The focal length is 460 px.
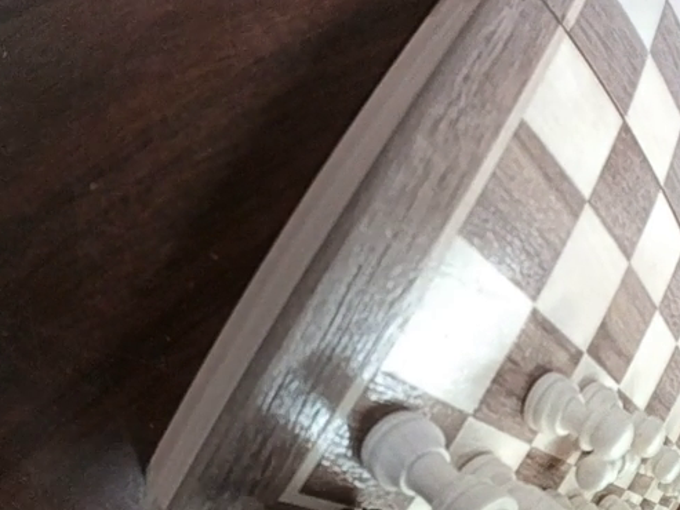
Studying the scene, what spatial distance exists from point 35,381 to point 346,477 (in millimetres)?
69

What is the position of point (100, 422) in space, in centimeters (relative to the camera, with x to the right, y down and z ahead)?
(-5.3, 3.6, 8.8)

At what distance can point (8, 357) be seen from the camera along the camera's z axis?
78 mm

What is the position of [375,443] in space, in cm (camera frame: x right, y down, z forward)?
(0.7, 3.6, 8.5)

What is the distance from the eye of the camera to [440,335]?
3.58 inches

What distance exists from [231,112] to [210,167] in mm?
12

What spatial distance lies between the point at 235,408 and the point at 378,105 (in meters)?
0.067

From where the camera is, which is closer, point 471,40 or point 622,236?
point 471,40

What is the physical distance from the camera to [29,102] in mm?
73

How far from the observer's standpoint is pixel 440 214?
0.086 meters

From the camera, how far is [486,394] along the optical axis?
0.328 feet

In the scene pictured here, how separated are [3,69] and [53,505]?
3.78 inches

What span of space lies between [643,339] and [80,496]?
17.1 cm

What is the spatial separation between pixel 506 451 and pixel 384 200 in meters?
0.076

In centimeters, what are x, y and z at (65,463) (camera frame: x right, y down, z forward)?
(-6.3, 4.6, 8.6)

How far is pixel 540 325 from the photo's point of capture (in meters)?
0.104

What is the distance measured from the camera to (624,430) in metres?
0.087

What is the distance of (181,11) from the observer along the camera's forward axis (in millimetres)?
82

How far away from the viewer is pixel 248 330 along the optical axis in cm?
8.6

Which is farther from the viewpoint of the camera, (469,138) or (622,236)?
(622,236)

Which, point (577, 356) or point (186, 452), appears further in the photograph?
point (577, 356)
